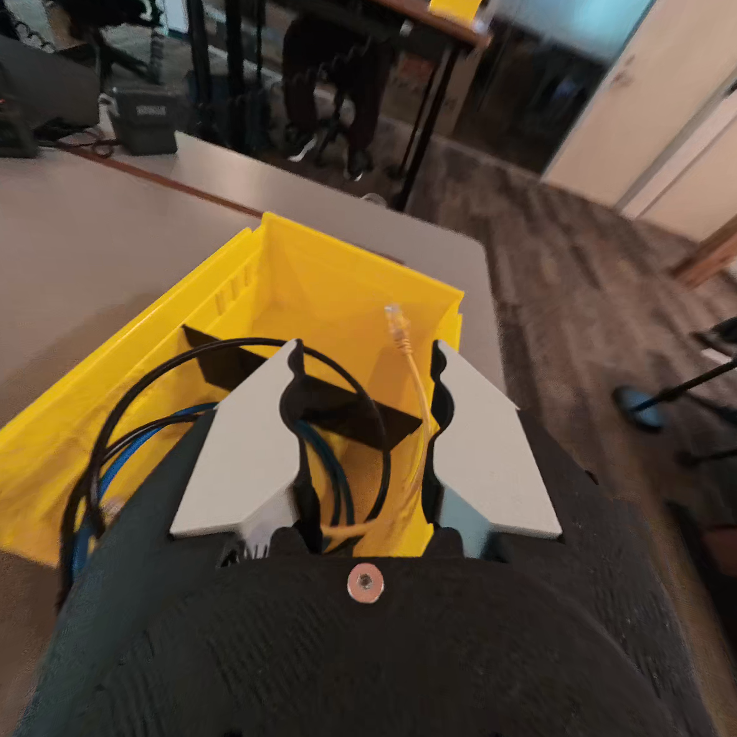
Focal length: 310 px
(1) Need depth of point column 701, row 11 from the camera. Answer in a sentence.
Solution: The range from the camera to point column 701, row 11 is 2.37 metres.
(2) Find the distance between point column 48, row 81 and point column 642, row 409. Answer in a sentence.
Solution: As the crow flies, point column 48, row 81 to point column 642, row 409 is 2.10 metres.
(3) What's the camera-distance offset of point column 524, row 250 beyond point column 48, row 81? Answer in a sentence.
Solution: Subtracting the depth of point column 48, row 81 from that of point column 524, row 250 gives 1.72 metres.
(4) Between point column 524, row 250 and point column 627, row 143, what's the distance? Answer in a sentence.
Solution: Between point column 524, row 250 and point column 627, row 143, the distance is 2.15 metres.
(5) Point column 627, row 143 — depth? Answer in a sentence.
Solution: In camera coordinates, point column 627, row 143 has a depth of 3.03 metres.
